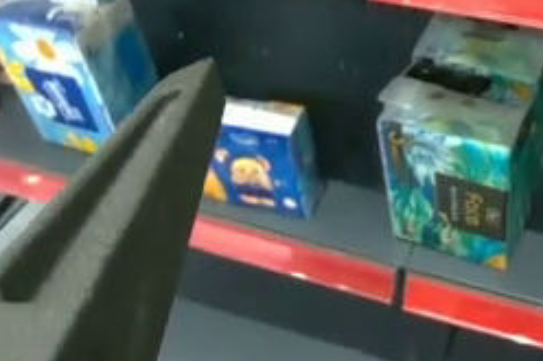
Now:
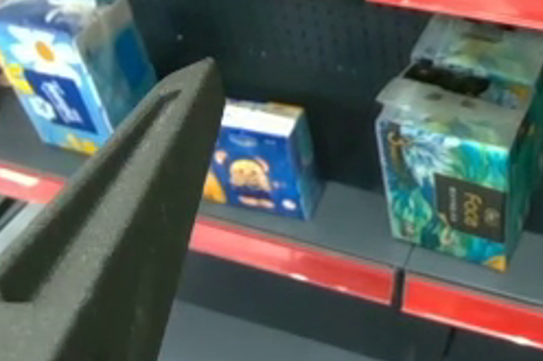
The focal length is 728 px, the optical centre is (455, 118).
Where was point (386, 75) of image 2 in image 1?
[388, 74]
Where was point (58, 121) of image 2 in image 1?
[58, 119]
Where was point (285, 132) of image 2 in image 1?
[287, 131]
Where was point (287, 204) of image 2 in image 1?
[289, 203]
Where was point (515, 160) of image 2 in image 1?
[517, 159]
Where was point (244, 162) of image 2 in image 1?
[245, 161]
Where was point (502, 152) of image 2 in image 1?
[504, 151]
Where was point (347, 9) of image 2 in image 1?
[349, 8]
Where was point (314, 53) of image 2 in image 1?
[315, 51]
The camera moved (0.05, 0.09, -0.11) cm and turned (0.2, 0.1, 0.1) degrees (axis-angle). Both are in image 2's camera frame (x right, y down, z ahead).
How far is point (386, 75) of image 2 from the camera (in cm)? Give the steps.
Match in image 1: (388, 74)
Lens distortion: small
With the camera's turn undone = (388, 74) rotated by (-0.2, -0.1, -0.1) degrees = (387, 77)
Parallax in y = 77 − 75 = 2 px, too small to triangulate
Estimated depth ≈ 92.0 cm
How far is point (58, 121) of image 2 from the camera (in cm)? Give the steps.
Match in image 1: (58, 119)
Lens distortion: small
With the camera's turn undone = (58, 119) rotated by (-0.2, -0.1, -0.1) degrees = (56, 122)
Parallax in x = 56 − 58 = -2 px, too small to triangulate
Estimated depth ≈ 82.3 cm
